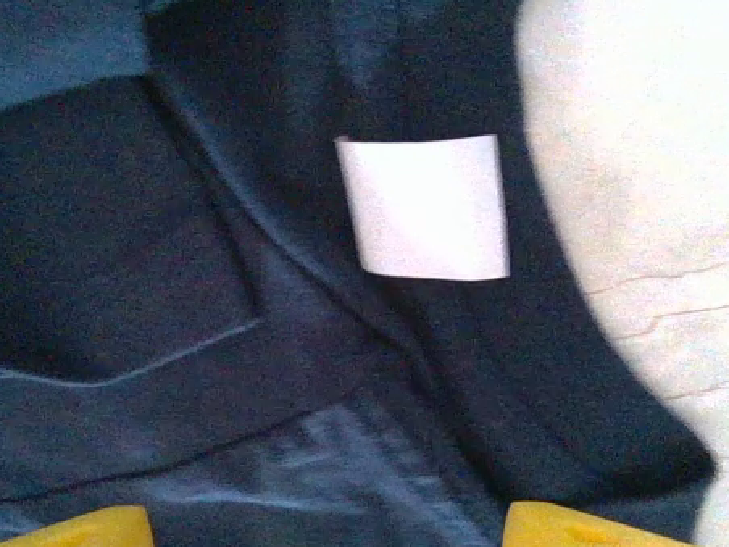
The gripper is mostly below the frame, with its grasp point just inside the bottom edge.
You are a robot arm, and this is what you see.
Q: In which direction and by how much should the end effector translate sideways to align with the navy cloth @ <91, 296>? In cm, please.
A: left 5.1
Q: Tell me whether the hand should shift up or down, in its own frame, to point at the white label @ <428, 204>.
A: up
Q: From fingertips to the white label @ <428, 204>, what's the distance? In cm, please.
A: 5.9
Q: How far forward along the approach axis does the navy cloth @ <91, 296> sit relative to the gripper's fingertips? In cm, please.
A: 5.8
